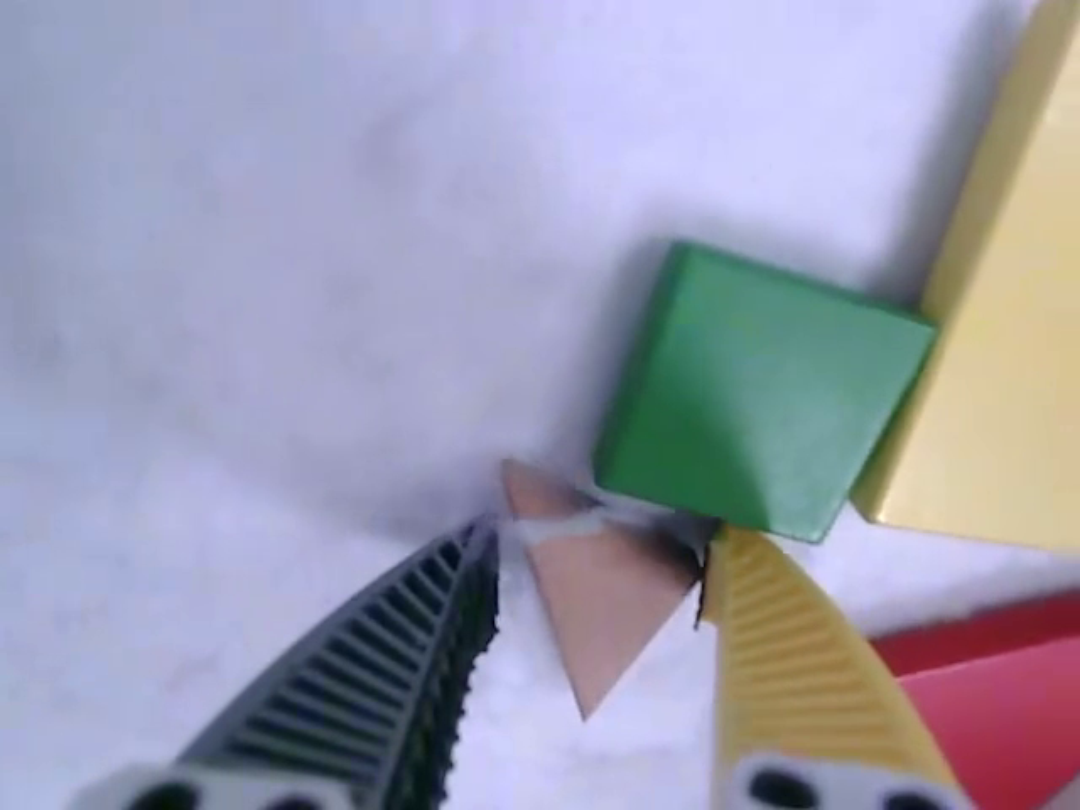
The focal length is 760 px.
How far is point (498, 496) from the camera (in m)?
0.125
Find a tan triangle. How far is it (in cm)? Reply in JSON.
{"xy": [613, 583], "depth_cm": 12.2}
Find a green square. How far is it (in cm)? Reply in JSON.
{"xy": [766, 378], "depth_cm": 11.1}
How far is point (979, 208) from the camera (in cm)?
10.6
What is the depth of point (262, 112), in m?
0.102
